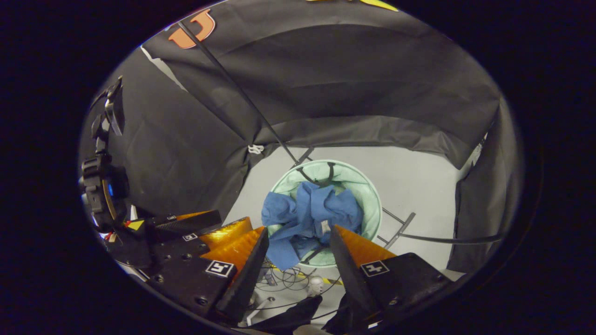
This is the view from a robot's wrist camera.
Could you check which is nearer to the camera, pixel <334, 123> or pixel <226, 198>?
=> pixel <334, 123>
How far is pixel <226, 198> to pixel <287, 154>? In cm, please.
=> about 62.9 centimetres
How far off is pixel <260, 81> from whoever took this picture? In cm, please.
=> about 52.0 centimetres
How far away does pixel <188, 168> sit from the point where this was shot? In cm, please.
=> about 79.4 centimetres
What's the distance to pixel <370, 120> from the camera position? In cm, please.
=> about 68.7 centimetres
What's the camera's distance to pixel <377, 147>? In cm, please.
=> about 77.7 centimetres
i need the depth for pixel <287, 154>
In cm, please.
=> about 104.2 centimetres
